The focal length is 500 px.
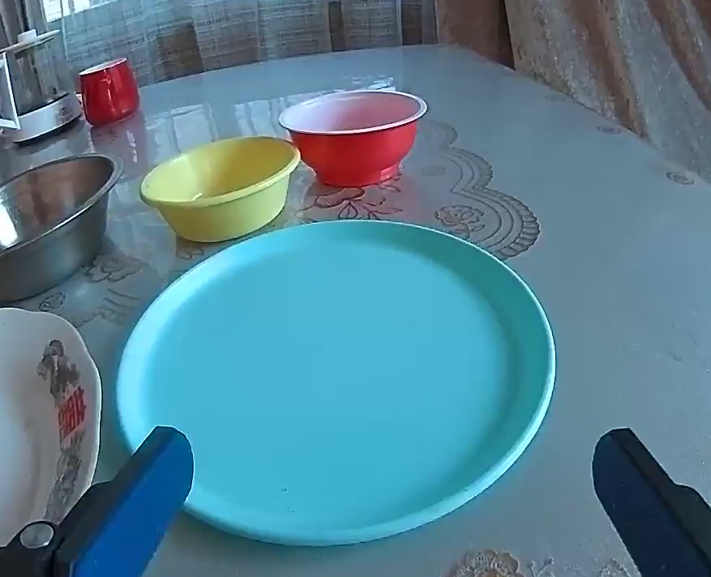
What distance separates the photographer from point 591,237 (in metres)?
0.300

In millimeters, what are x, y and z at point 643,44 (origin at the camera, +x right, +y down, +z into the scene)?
(626, -543, 869)

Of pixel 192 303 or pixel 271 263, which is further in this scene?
pixel 271 263

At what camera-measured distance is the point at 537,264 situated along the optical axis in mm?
281

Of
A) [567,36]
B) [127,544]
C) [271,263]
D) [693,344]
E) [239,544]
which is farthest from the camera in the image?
[567,36]

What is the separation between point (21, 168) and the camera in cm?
55.8

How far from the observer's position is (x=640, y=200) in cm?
33.6

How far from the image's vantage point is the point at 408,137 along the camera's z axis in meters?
0.358

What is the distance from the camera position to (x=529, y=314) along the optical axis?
23.1 cm

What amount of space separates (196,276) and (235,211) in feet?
0.171

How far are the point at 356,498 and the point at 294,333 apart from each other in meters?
0.100

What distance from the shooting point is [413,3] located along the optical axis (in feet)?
3.486

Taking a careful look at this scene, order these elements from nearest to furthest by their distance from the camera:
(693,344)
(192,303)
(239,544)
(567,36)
(239,544), (693,344), (192,303), (567,36)

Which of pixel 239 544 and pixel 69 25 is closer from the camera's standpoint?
pixel 239 544

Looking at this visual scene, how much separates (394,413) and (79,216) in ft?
0.752

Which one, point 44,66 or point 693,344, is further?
point 44,66

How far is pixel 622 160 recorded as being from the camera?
39.9 centimetres

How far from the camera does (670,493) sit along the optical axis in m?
0.071

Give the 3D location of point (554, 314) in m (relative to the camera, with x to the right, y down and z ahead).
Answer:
(0.103, 0.014, 0.244)

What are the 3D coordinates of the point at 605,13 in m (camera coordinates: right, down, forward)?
(0.496, -0.561, 0.805)

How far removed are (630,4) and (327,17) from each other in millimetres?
712

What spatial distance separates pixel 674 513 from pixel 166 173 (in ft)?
1.212
